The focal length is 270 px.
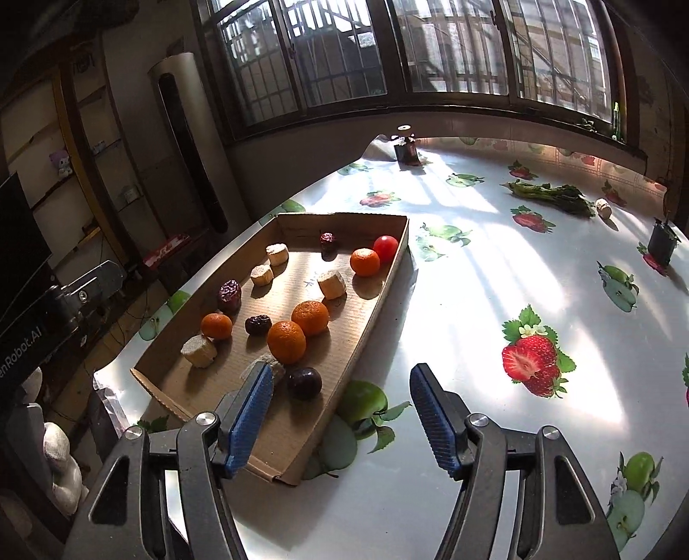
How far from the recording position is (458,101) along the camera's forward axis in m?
0.969

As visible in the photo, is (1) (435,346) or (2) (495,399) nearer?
(2) (495,399)

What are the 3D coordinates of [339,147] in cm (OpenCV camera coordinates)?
(-0.6, -88.7, 138.3)

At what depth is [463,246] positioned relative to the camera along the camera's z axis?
0.981 feet

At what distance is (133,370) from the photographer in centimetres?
19.9

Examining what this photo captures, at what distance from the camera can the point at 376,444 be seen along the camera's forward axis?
0.526 feet

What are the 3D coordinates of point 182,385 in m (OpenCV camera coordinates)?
(-0.162, 0.089, 0.225)

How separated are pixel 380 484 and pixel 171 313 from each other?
0.314m

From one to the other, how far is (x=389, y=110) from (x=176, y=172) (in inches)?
58.49

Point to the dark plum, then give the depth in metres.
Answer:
(304, 382), 0.186 metres

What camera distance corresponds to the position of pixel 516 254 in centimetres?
26.7

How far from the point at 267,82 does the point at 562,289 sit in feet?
7.101

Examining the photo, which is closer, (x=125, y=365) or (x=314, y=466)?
(x=314, y=466)

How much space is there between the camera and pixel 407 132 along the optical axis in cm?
54.7

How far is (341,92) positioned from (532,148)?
53.91 inches

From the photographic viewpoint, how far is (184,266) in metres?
1.619

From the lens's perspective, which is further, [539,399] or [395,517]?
[539,399]

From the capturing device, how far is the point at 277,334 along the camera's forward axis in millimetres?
208
